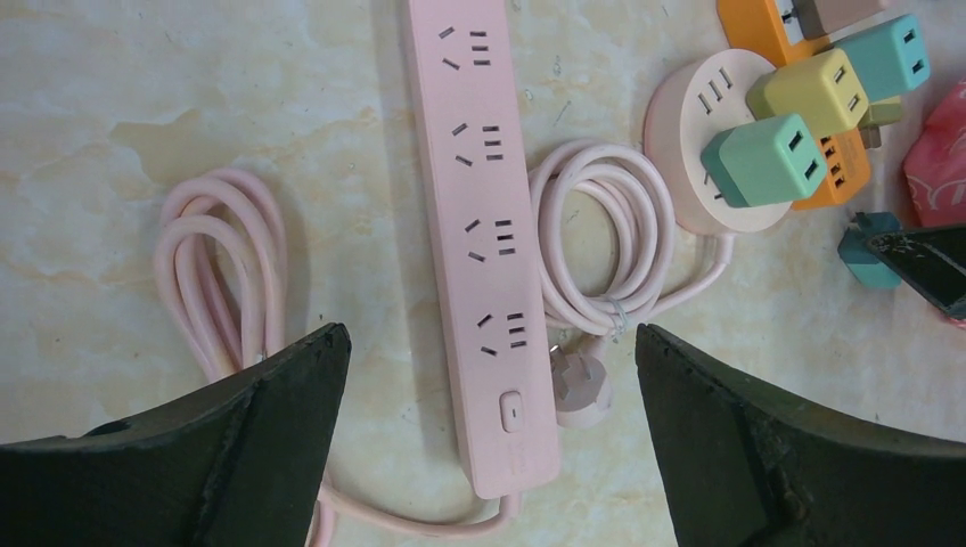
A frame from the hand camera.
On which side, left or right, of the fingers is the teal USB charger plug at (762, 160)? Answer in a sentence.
With the gripper as reference, the teal USB charger plug at (762, 160) sits to the right.
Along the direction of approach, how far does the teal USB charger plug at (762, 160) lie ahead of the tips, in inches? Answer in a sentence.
Along where the gripper points, the separation between its tips and the teal USB charger plug at (762, 160) is 4.7 inches.
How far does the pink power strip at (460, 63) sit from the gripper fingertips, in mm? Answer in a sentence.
The distance separating the pink power strip at (460, 63) from the fingertips is 128 millimeters.
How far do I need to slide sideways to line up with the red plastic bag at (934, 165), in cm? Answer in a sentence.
The lateral move that lines the hand up with the red plastic bag at (934, 165) is 34.6 centimeters to the right.
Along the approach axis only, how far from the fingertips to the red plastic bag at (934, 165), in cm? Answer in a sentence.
Along the tool axis, the red plastic bag at (934, 165) sits beyond the tool tip by 22.8 centimeters.
